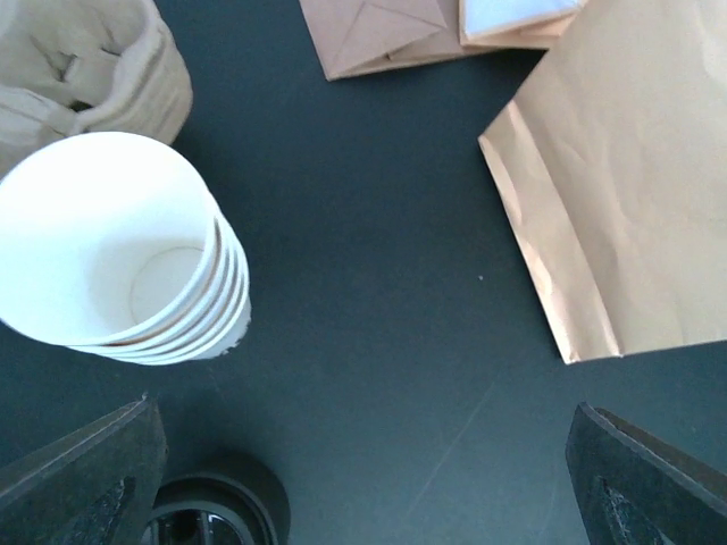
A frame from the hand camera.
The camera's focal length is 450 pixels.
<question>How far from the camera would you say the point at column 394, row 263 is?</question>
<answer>36.9 cm.</answer>
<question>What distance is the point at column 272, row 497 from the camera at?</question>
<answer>28.2 cm.</answer>
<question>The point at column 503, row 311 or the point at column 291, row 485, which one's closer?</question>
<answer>The point at column 291, row 485.</answer>
